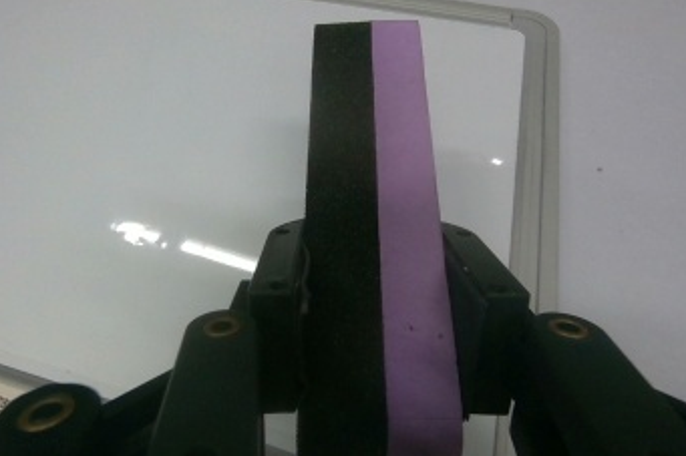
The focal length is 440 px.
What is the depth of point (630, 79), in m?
0.23
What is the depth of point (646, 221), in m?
0.19
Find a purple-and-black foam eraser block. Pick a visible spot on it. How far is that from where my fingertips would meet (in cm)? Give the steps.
Where the fingertips would meet: pixel (359, 260), depth ≈ 11.2 cm
Purple-and-black foam eraser block: pixel (381, 404), depth ≈ 7.7 cm
Forward = object depth − fingertip depth = 7.7 − 11.2 = -3.5 cm
Right of the fingertips ≈ 0.1 cm
Down from the fingertips ≈ 2.4 cm
Total distance = √(forward² + right² + down²) = √((-3.5)² + 0.1² + 2.4²) = 4.2 cm
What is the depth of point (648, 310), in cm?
16.6
